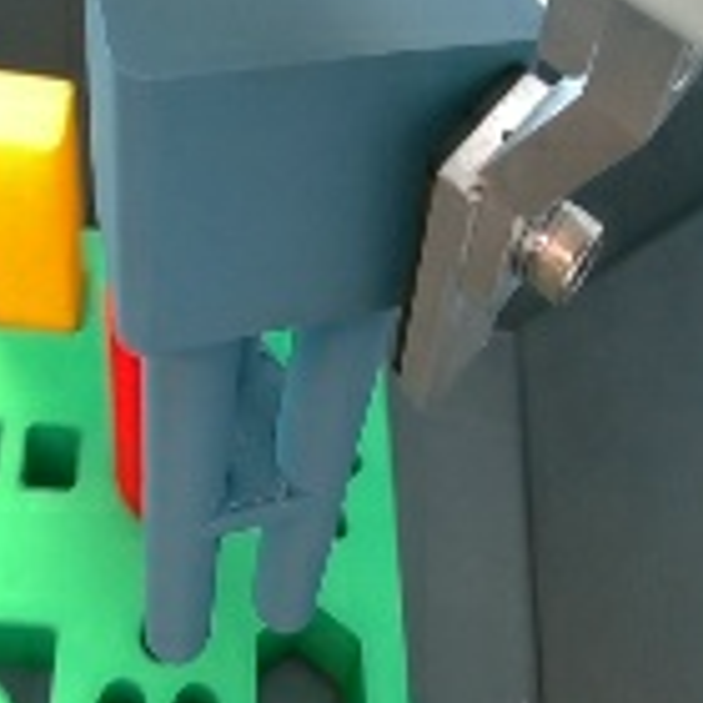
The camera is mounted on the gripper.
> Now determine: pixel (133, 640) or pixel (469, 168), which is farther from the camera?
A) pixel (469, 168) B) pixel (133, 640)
B
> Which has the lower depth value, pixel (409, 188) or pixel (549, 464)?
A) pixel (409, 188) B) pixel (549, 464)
A
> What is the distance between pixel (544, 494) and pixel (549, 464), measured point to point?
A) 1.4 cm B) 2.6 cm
A
